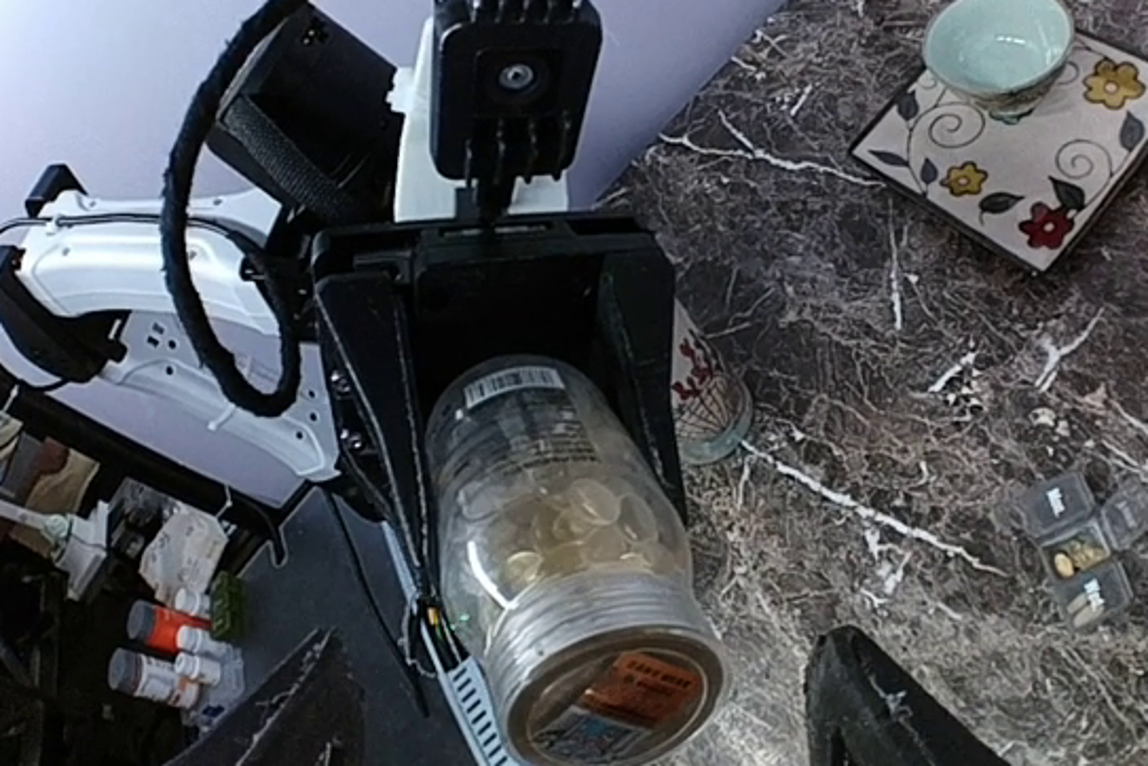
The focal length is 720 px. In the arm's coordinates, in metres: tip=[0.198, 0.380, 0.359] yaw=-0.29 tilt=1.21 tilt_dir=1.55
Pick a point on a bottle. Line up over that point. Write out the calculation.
Bottle: pixel (563, 542)
Going straight down, the gripper lands at: (615, 676)
Gap right in the picture ≈ -0.011 m
Gap up in the picture ≈ 0.025 m
Picture right, in the arm's axes = (cos(yaw), sin(yaw)) = (cos(-0.29), sin(-0.29)) = (0.958, -0.286)
Picture up, in the arm's axes = (-sin(yaw), cos(yaw)) = (0.286, 0.958)
Move = gap right · picture right + gap up · picture up = -0.011 · (0.958, -0.286) + 0.025 · (0.286, 0.958) = (-0.003, 0.027) m
Goal = tip + move = (0.198, 0.380) + (-0.003, 0.027) = (0.195, 0.407) m
Distance to move = √((-0.003)² + 0.027²) = 0.027 m
Lined up already (within 0.02 m)? 0.027 ≥ 0.02, so no
